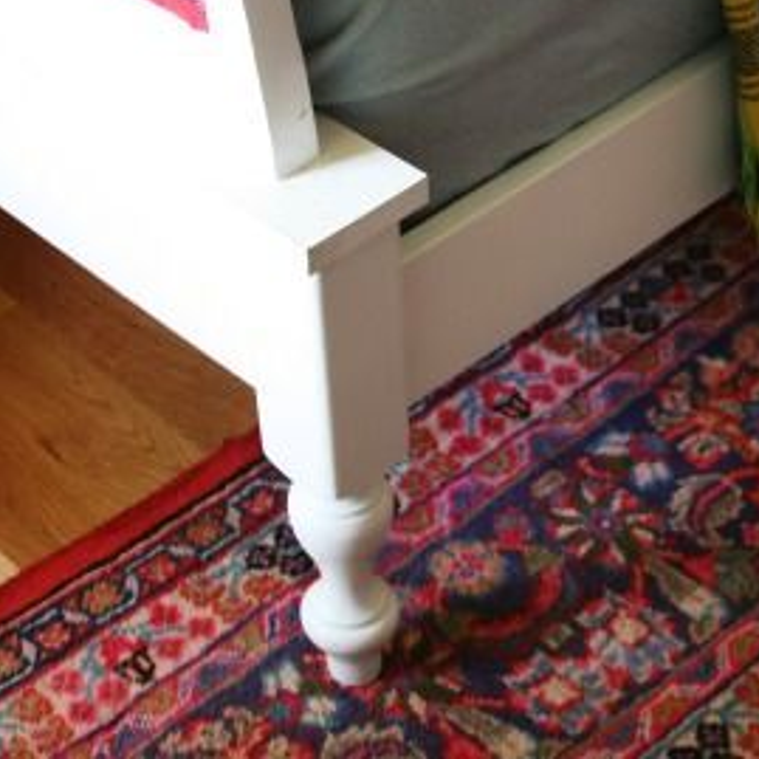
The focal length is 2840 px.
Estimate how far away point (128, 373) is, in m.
2.491
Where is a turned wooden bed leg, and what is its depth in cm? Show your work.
Location: (342, 450)
Edge pixels: (342, 681), (348, 252)
Size in the image = √((348 − 342)² + (681 − 252)²) = 429 px
Real size ≈ 31.0 cm
Depth = focal length × real size ÷ size in the image = 2840 × 31.0 ÷ 429 = 205.2 cm
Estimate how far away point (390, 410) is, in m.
2.067
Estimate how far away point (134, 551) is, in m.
2.325
